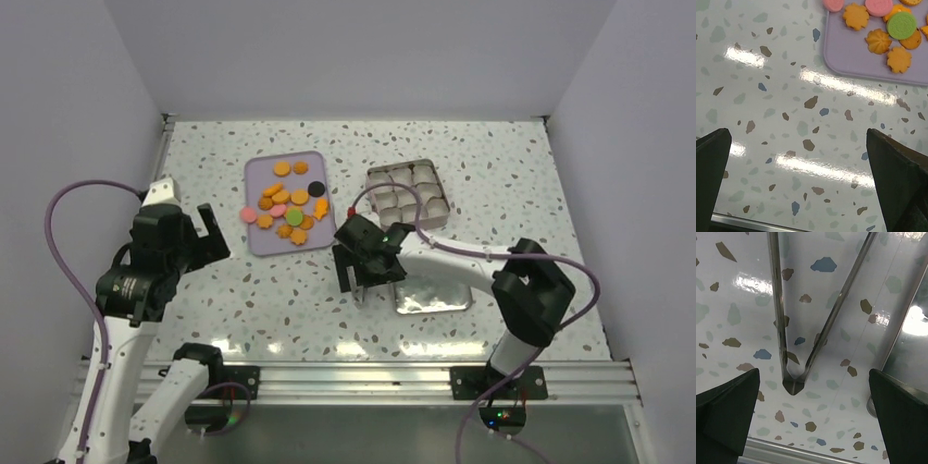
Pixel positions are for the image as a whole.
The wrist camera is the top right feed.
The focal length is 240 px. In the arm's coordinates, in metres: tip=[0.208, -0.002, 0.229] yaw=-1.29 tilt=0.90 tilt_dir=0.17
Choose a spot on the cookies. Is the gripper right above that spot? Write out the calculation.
Cookies: pixel (888, 4)
Where the gripper would land: (783, 116)
Gap right in the image ≈ 0.165 m
Gap up in the image ≈ 0.180 m
Image right, in the arm's axes = (cos(yaw), sin(yaw)) = (cos(-1.29), sin(-1.29)) = (0.277, -0.961)
Image up, in the arm's axes = (-sin(yaw), cos(yaw)) = (0.961, 0.277)
Move = gap right × image right + gap up × image up = 0.165 × (0.277, -0.961) + 0.180 × (0.961, 0.277) = (0.219, -0.109) m
Target = tip + move = (0.208, -0.002) + (0.219, -0.109) = (0.427, -0.111) m
Length of the move = √(0.219² + (-0.109)²) = 0.245 m
Lined up (within 0.02 m)? 0.245 ≥ 0.02, so no
